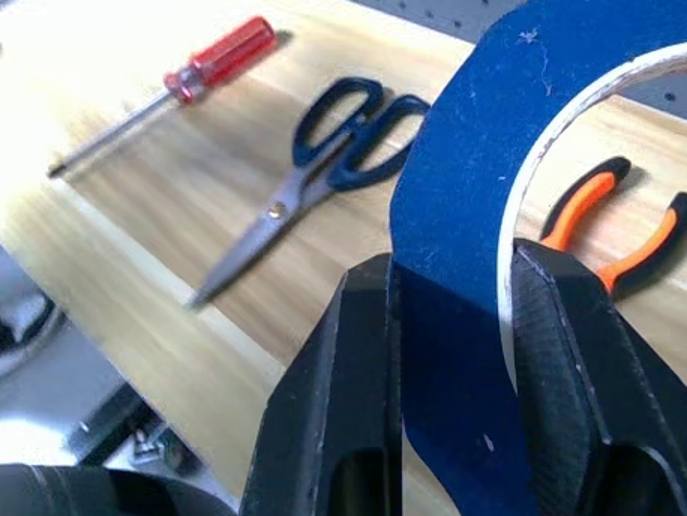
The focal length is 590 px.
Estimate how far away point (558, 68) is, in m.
0.10
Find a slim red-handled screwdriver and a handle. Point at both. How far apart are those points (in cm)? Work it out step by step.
Slim red-handled screwdriver: at (212, 66), depth ~ 40.9 cm
Handle: at (344, 87), depth ~ 38.0 cm
Difference across the image ~ 9.7 cm
Depth difference = 40.9 - 38.0 = 2.9 cm
Straight-line distance = sqrt(difference across the image**2 + depth difference**2) = sqrt(9.7**2 + 2.9**2) = 10.1 cm
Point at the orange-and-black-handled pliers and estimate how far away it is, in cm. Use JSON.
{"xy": [635, 269], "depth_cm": 26.3}
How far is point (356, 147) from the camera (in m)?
0.34
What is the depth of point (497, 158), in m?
0.10
